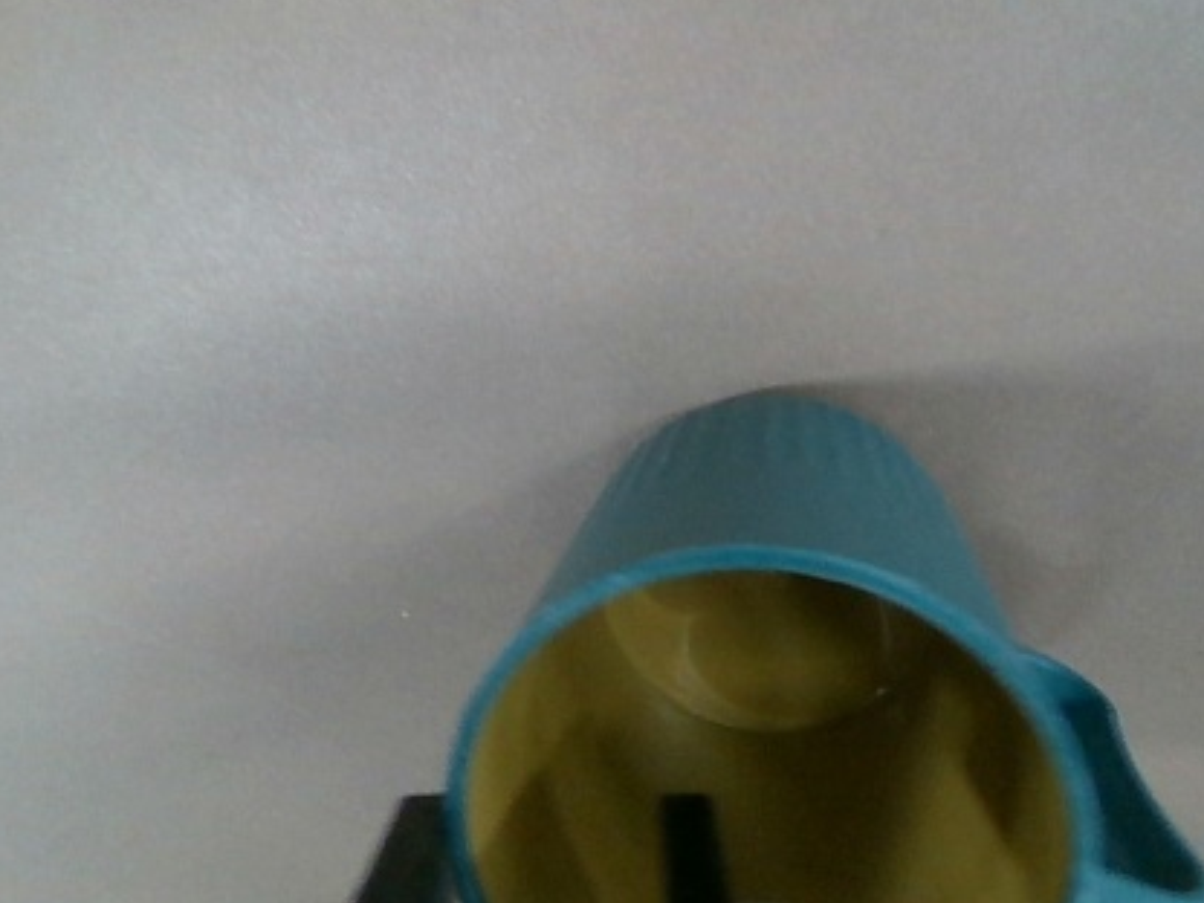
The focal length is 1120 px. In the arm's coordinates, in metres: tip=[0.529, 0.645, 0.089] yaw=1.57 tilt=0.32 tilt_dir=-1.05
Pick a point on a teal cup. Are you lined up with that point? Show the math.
Teal cup: pixel (771, 632)
Spot straight below the gripper: (552, 855)
Error right in the picture ≈ 0.021 m
Error up in the picture ≈ 0.006 m
Picture right, in the arm's axes = (cos(yaw), sin(yaw)) = (cos(1.57), sin(1.57)) = (0.001, 1.000)
Picture up, in the arm's axes = (-sin(yaw), cos(yaw)) = (-1.000, 0.001)
Move = error right × picture right + error up × picture up = 0.021 × (0.001, 1.000) + 0.006 × (-1.000, 0.001) = (-0.006, 0.021) m
Target = tip + move = (0.529, 0.645) + (-0.006, 0.021) = (0.523, 0.666) m
Length of the move = √((-0.006)² + 0.021²) = 0.022 m
Lined up (within 0.02 m)? 0.022 ≥ 0.02, so no
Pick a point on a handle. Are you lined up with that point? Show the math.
Handle: pixel (1156, 892)
Spot straight below the gripper: (552, 855)
Error right in the picture ≈ 0.088 m
Error up in the picture ≈ -0.014 m
Picture right, in the arm's axes = (cos(yaw), sin(yaw)) = (cos(1.57), sin(1.57)) = (0.001, 1.000)
Picture up, in the arm's axes = (-sin(yaw), cos(yaw)) = (-1.000, 0.001)
Move = error right × picture right + error up × picture up = 0.088 × (0.001, 1.000) + (-0.014) × (-1.000, 0.001) = (0.014, 0.088) m
Target = tip + move = (0.529, 0.645) + (0.014, 0.088) = (0.543, 0.733) m
Length of the move = √(0.014² + 0.088²) = 0.089 m
Lined up (within 0.02 m)? 0.089 ≥ 0.02, so no
